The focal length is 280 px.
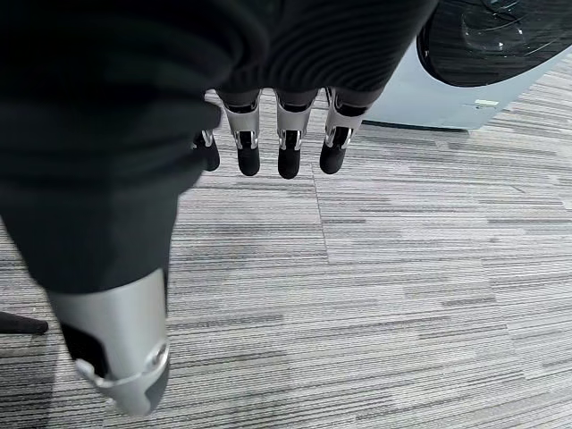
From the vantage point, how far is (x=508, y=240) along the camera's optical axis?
2.783 ft

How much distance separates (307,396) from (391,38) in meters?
0.624

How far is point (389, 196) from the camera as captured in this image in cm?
80.4

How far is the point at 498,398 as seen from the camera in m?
0.658

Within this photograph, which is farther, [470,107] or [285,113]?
[470,107]

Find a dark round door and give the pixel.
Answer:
[483,45]

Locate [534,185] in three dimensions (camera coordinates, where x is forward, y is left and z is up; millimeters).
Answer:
(971, -905, 147)

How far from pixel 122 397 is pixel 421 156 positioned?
100.4 cm

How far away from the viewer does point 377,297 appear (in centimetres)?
68.1

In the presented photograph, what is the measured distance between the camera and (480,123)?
33.34 inches

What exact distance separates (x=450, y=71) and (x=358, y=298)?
0.571 meters

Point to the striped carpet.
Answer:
(401, 268)

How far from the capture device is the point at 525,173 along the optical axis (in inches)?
38.66

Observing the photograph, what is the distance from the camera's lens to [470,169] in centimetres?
92.5

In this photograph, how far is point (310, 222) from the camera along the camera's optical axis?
0.715m

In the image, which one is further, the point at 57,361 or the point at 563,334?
the point at 563,334

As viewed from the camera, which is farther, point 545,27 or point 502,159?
point 502,159

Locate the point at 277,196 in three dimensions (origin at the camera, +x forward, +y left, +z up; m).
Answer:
(0.720, -0.013, 0.082)

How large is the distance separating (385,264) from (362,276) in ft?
0.255
